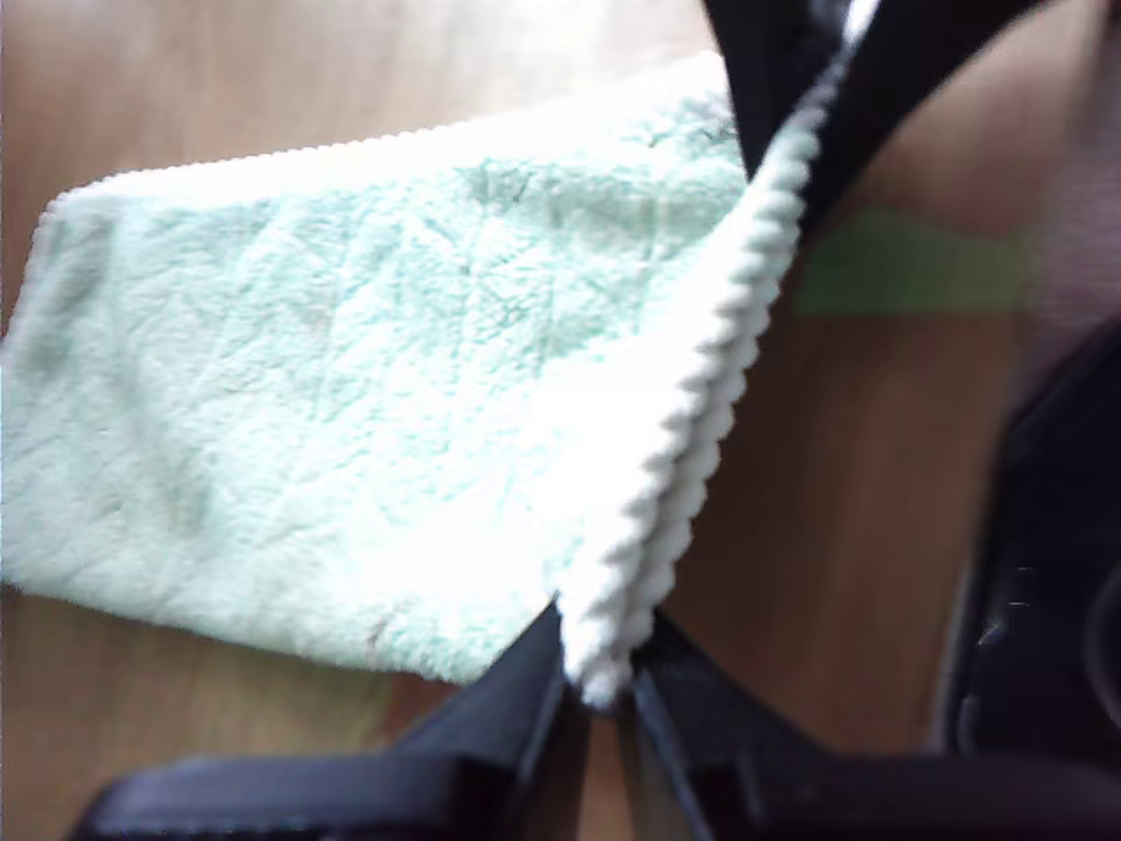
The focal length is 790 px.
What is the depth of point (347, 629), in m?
0.18
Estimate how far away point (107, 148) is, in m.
0.30
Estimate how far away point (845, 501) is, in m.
0.15
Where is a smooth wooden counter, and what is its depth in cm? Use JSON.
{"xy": [317, 70], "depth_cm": 24.8}
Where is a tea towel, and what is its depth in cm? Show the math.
Position in the image: (331, 421)
Opposite edges: (327, 663), (436, 128)
Size in pixels = sqrt((436 - 327)^2 + (663 - 128)^2) = 546 px
Real size ≈ 13.7 cm
Distance from the camera = focal length * real size / size in pixels = 790 * 13.7 / 546 = 19.8 cm
